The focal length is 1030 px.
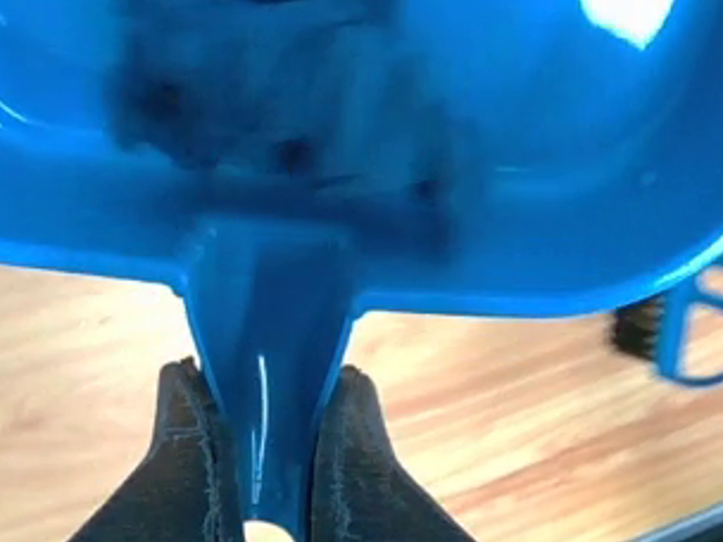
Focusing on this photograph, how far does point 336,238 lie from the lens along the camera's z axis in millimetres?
126

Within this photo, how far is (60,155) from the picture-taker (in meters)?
0.132

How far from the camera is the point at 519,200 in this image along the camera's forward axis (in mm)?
131

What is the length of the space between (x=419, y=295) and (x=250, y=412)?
0.024 m

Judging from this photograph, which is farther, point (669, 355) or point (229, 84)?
point (669, 355)

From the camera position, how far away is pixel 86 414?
1.464 ft

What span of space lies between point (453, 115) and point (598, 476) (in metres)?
0.491

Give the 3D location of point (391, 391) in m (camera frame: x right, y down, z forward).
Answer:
(0.014, 0.060, 0.516)

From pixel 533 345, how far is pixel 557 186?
429 millimetres

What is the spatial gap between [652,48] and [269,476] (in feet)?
0.225

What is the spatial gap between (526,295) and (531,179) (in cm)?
2.0

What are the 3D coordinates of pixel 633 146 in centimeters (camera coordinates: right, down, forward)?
(3.3, -1.5, 13.0)

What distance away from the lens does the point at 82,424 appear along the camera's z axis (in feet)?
1.463

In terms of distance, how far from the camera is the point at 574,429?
574mm

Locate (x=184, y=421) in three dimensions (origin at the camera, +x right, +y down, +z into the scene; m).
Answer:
(-0.020, 0.017, 0.112)

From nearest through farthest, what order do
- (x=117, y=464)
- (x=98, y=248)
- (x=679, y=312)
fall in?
(x=98, y=248) < (x=117, y=464) < (x=679, y=312)

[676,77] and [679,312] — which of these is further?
[679,312]

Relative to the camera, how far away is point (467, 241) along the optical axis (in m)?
0.127

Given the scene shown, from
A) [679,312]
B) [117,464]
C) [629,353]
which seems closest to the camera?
[117,464]

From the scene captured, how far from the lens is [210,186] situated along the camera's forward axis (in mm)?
132

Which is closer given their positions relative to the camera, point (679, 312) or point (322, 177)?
point (322, 177)

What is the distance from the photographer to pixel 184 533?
0.277 feet
